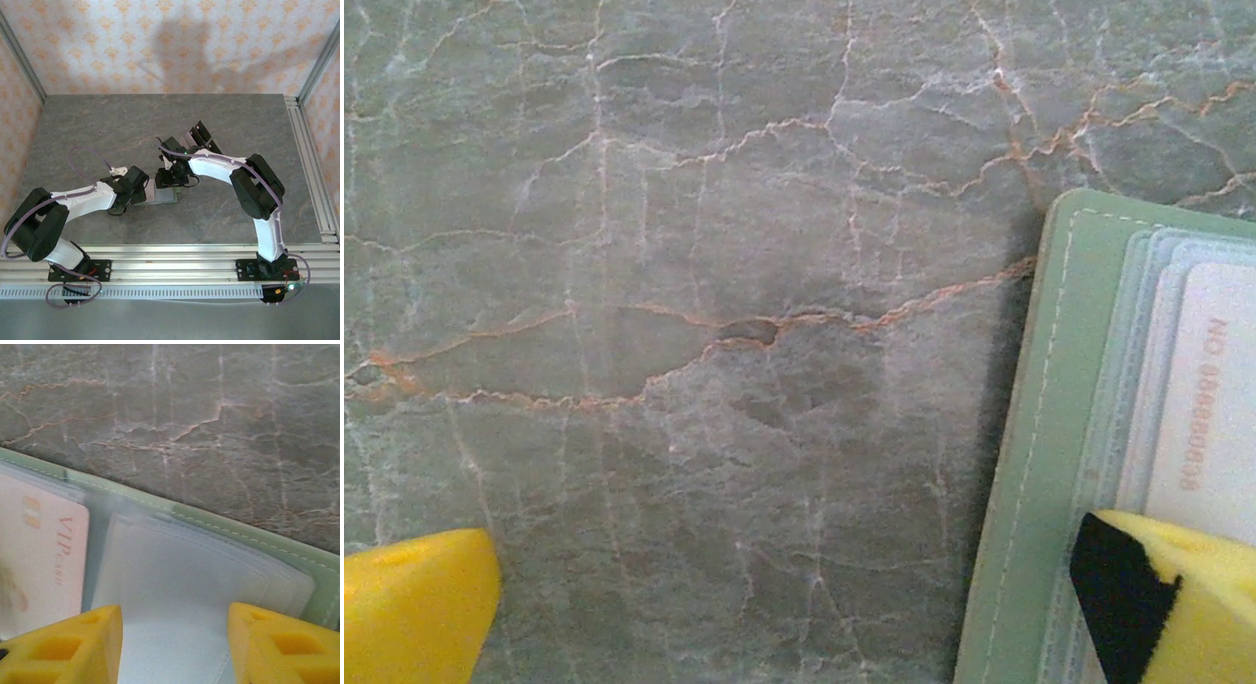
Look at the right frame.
sideways and up-down TCP shift to the card holder at x=1054, y=459 (cm; positive means right and up): (+4.2, +1.3)
end effector to the card holder at x=1054, y=459 axial (cm): 0.5
pre-approach fingertip alignment for the credit card at x=1218, y=399 (cm; use signs: + is right and up): (+6.8, +2.2)
sensor-to-credit card at x=1218, y=399 distance (cm): 9.2
